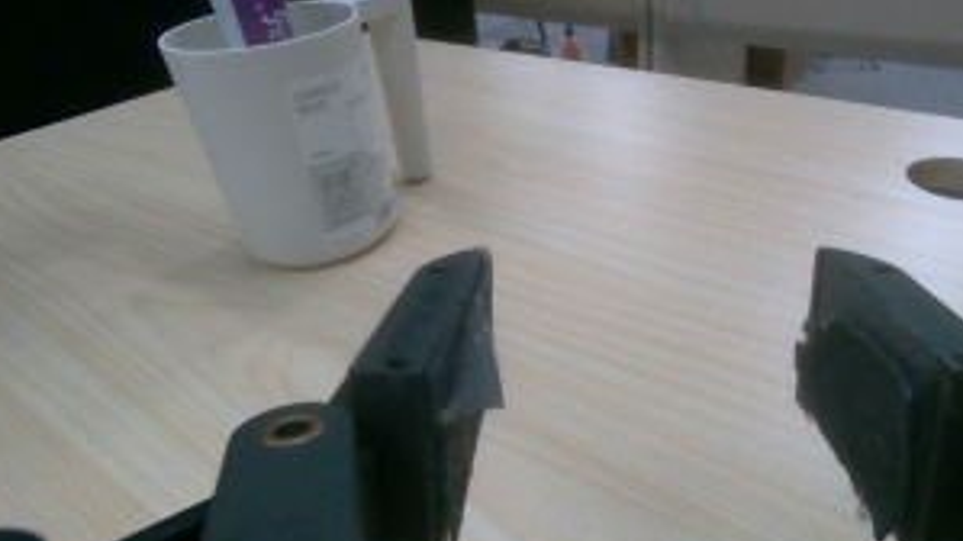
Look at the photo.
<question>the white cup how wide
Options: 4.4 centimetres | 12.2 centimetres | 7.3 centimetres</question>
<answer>7.3 centimetres</answer>
